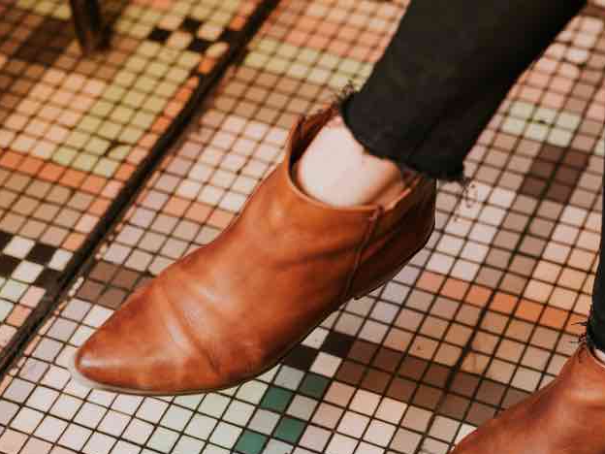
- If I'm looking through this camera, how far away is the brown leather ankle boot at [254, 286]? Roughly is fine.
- ~99 cm
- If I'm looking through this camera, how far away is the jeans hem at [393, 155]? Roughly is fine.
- ~91 cm
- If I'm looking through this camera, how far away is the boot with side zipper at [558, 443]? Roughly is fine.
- ~103 cm
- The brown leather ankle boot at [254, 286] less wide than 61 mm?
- no
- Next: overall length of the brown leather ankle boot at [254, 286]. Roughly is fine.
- ~27 cm
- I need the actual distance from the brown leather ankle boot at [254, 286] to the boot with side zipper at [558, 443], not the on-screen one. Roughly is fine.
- ~23 cm
